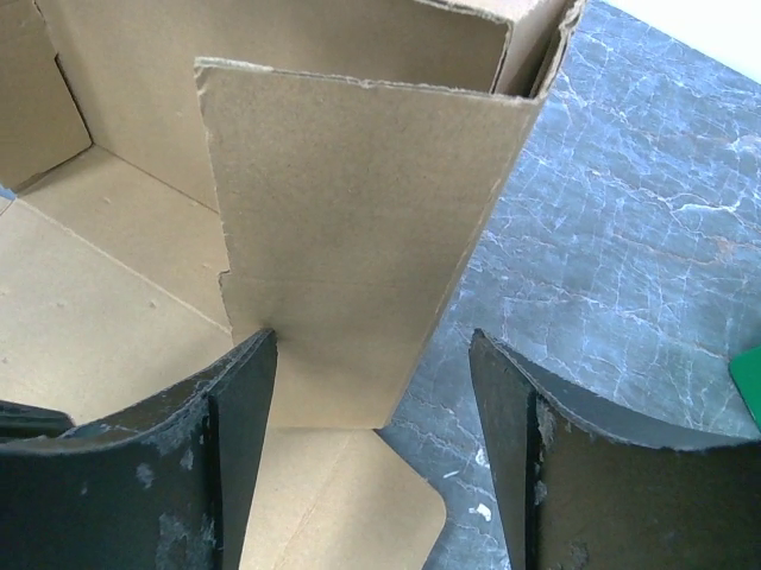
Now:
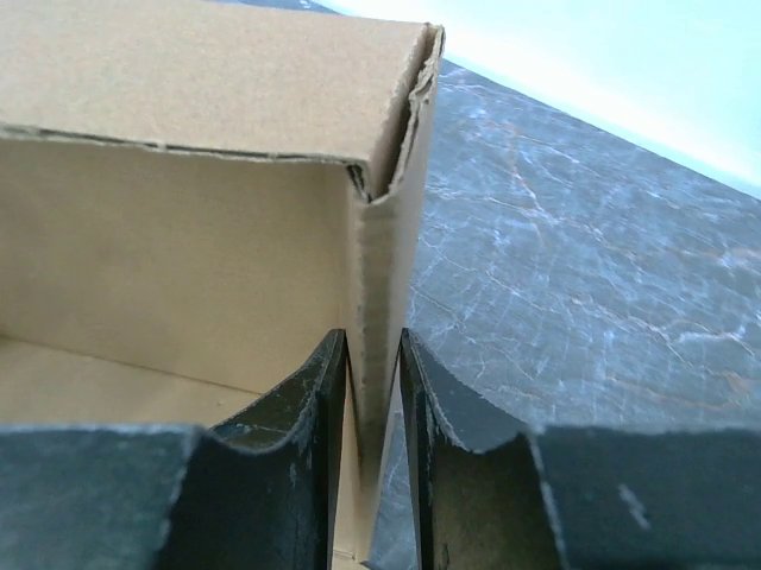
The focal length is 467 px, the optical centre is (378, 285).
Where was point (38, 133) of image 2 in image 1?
out of view
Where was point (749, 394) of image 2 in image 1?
[733, 255]
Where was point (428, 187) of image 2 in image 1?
hidden
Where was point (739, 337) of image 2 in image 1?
[734, 210]
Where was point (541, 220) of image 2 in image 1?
[572, 101]
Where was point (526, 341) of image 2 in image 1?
[548, 202]
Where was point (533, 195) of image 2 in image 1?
[567, 78]
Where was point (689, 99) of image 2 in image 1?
out of view
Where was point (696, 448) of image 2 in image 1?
on the gripper
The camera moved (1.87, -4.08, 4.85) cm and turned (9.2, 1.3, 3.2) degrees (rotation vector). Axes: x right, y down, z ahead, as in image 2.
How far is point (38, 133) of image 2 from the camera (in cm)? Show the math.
Match in image 1: out of view, so can't triangulate
Depth ≈ 9.3 cm
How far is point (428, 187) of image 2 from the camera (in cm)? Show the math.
Match in image 1: hidden, so can't triangulate
Depth ≈ 30.6 cm
